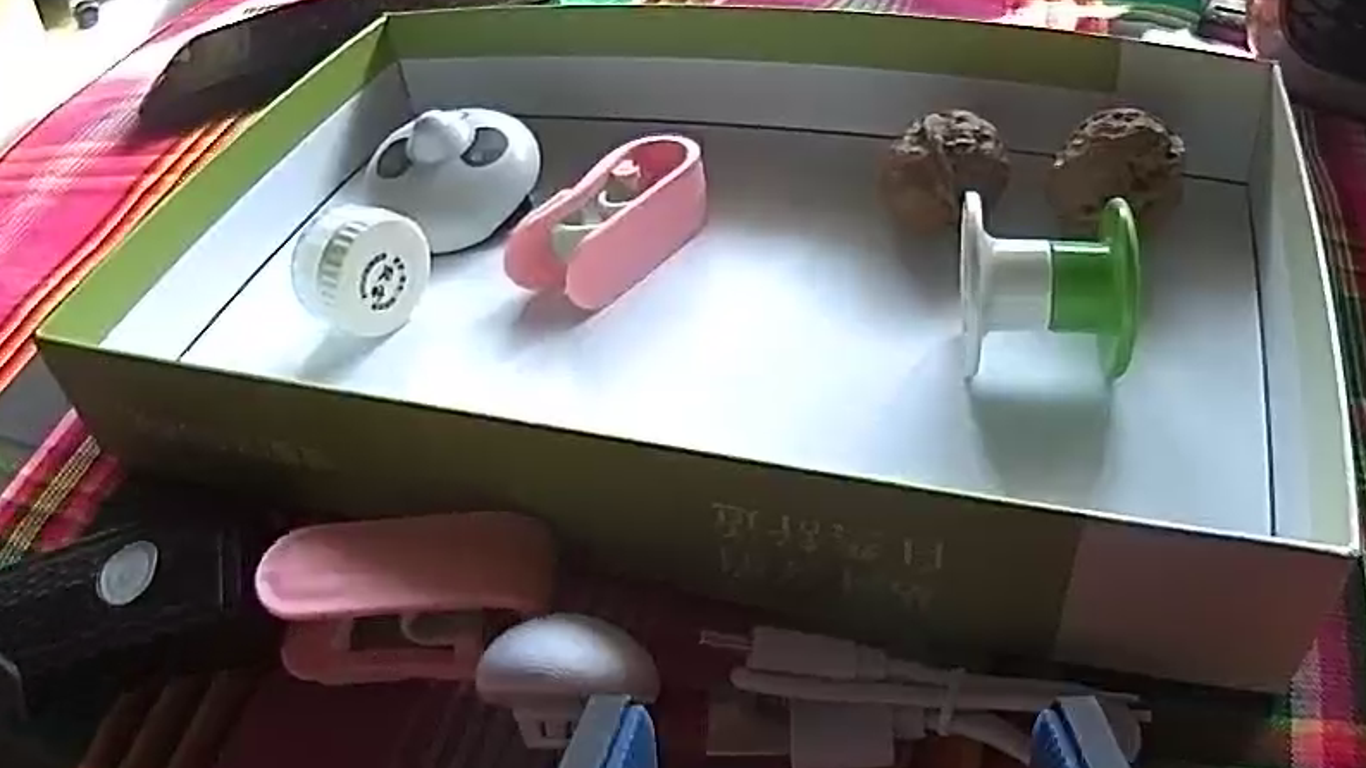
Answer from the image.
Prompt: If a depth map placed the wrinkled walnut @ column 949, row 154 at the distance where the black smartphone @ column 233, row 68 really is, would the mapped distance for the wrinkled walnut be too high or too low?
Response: too high

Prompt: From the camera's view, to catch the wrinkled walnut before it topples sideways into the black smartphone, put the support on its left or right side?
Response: left

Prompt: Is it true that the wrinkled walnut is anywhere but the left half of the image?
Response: yes

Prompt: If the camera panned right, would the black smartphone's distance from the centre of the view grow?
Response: yes

